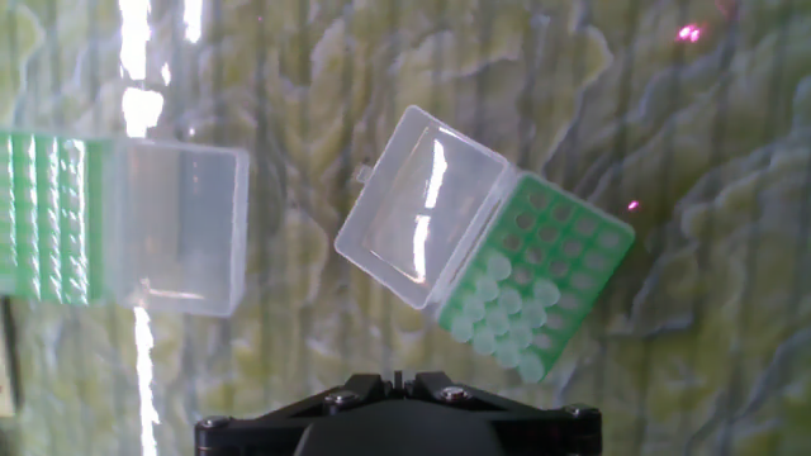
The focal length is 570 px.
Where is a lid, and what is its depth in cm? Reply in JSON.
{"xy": [437, 179], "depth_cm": 52.0}
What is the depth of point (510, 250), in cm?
38.7
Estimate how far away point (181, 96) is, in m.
0.532
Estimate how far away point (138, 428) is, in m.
0.600
